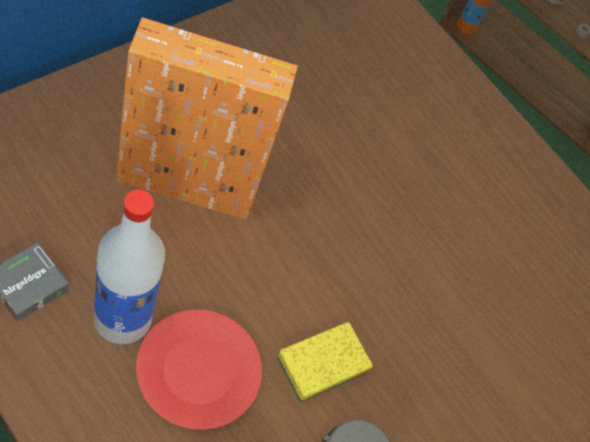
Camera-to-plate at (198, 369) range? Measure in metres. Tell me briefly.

I'd estimate 1.19 metres.

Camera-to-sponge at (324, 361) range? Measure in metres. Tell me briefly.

I'd estimate 1.21 metres.

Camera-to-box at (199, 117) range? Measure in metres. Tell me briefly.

I'd estimate 1.13 metres.

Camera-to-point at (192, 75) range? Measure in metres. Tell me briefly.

I'd estimate 1.07 metres.

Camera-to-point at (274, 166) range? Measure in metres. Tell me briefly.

I'd estimate 1.37 metres.

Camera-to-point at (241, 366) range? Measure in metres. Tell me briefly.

I'd estimate 1.20 metres.

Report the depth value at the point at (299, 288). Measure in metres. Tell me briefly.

Looks like 1.28 metres.

